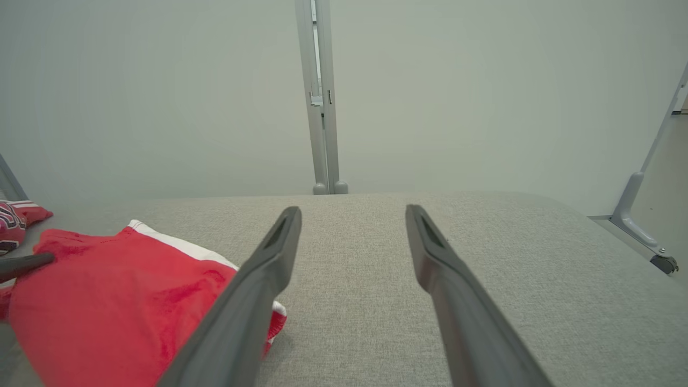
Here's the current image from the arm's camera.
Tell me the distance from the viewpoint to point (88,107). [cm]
65.7 cm
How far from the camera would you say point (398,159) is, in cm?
72.6 cm
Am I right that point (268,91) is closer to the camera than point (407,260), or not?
No
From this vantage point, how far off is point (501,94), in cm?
65.4 cm
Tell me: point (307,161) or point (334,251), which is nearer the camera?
Point (334,251)
